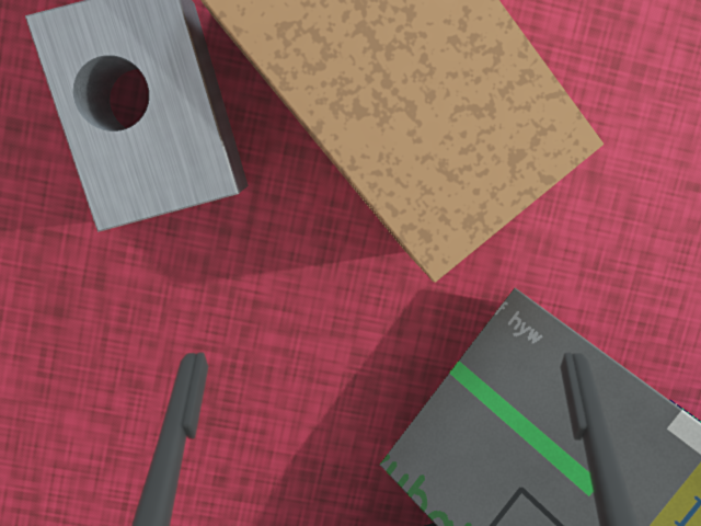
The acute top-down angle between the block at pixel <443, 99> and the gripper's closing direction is 51°.
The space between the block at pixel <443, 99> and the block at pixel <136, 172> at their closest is 0.4 centimeters.
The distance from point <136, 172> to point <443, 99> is 9.0 centimeters.
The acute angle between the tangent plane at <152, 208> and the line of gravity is 89°.
